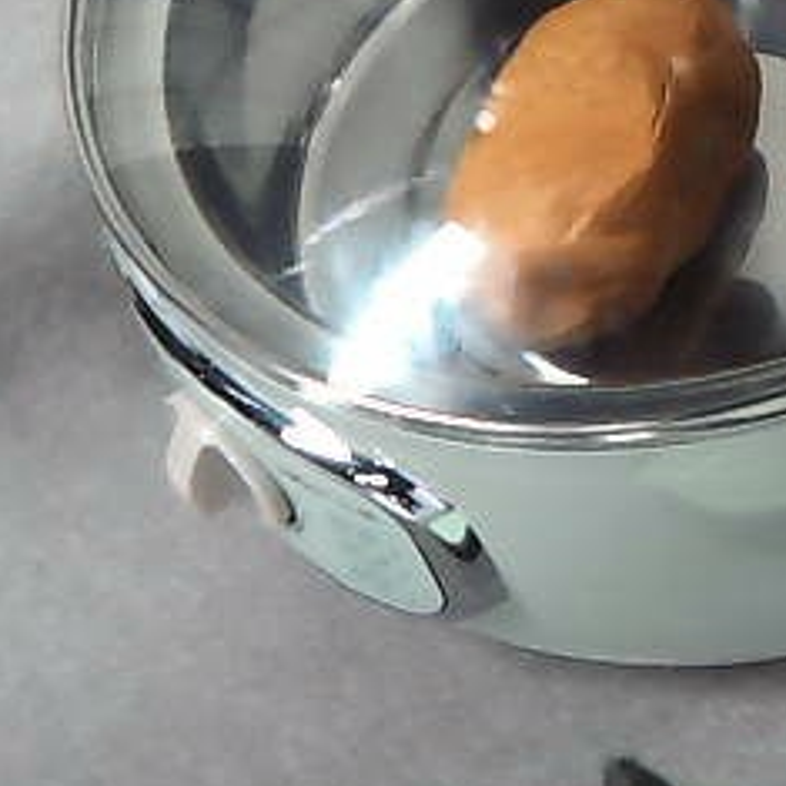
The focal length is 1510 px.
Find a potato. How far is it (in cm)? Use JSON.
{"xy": [603, 158], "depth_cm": 32.0}
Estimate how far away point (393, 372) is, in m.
0.282
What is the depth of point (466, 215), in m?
0.336
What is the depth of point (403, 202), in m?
0.409
